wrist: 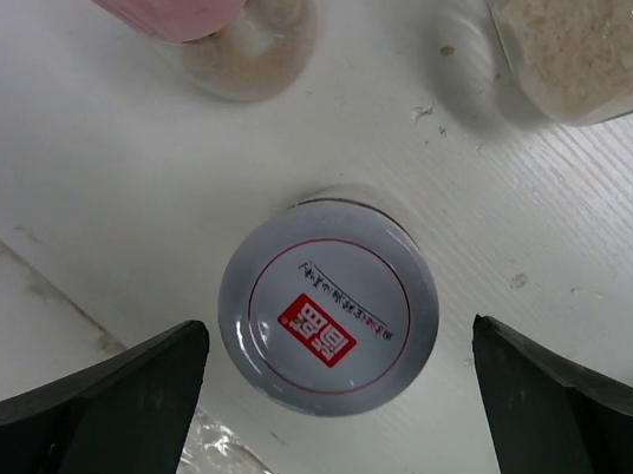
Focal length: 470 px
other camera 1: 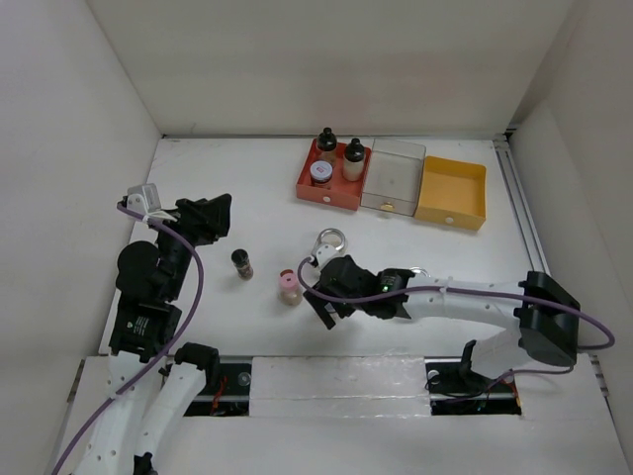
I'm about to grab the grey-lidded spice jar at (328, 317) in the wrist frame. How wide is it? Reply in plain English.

For the grey-lidded spice jar at (328, 317) in the wrist frame, the width is 61 mm.

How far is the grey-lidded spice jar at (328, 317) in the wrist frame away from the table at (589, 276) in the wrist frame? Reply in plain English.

As the crow flies, the grey-lidded spice jar at (328, 317) in the wrist frame to the table at (589, 276) in the wrist frame is 149 mm.

